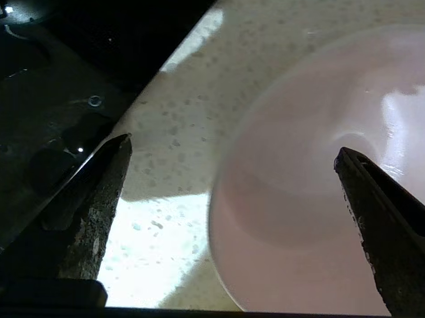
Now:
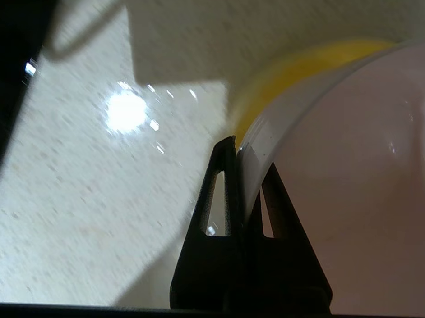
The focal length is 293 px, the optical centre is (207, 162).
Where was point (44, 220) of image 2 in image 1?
out of view
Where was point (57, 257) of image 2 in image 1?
out of view
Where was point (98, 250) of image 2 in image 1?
out of view
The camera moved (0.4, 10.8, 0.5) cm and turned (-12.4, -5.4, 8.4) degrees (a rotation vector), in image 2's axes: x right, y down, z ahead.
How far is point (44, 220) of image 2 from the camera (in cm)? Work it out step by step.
In image 1: out of view, so can't triangulate
Depth ≈ 21.2 cm
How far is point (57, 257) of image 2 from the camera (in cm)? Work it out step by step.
In image 1: out of view, so can't triangulate
Depth ≈ 23.1 cm
